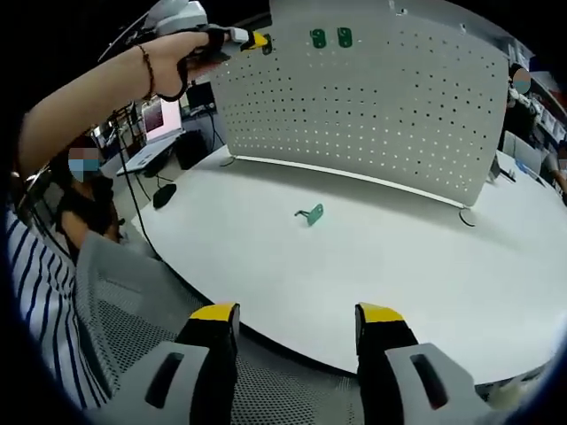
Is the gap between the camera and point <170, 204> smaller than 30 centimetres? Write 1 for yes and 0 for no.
0

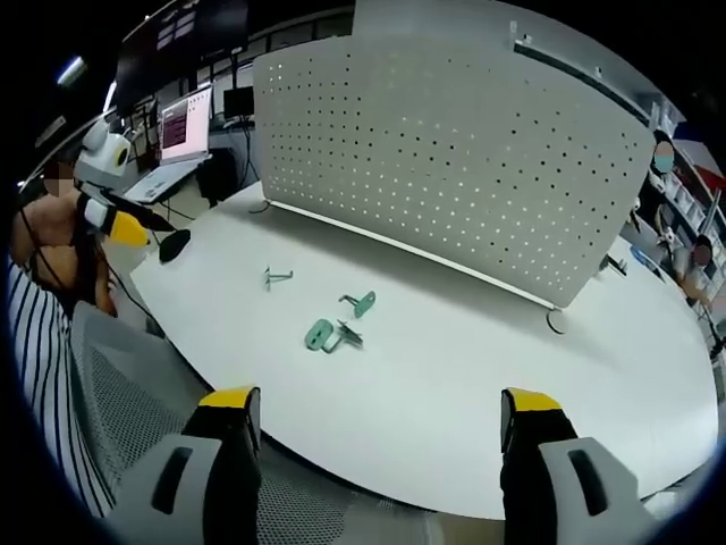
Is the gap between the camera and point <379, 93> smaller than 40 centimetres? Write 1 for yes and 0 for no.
1

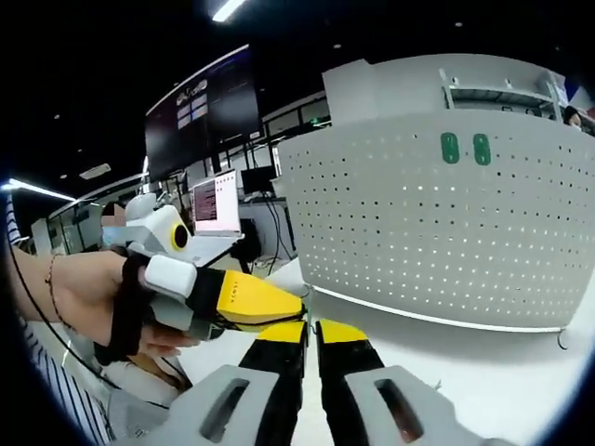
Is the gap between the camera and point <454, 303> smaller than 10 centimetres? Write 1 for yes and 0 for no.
0

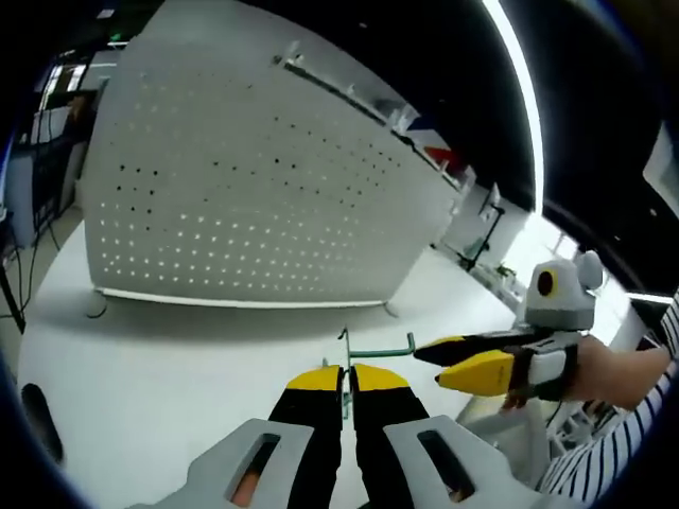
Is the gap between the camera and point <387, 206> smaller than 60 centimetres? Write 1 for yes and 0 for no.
1

